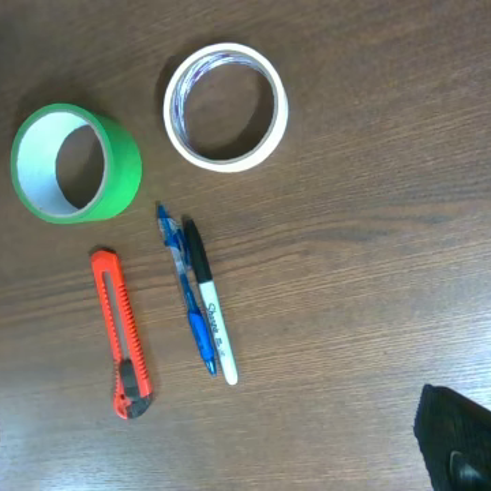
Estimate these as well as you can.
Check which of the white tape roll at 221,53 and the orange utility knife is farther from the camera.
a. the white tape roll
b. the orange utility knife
b
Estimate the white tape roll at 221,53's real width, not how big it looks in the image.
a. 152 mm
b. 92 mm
b
